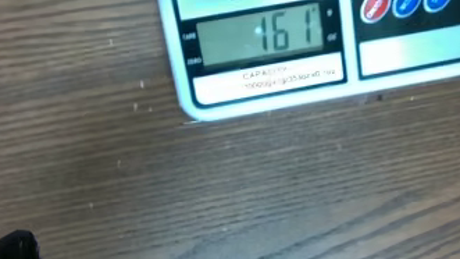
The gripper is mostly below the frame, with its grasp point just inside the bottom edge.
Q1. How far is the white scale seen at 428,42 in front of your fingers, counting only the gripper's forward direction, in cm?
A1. It's 12.1 centimetres.

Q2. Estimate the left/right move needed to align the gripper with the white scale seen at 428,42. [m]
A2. 0.073 metres right, more or less.

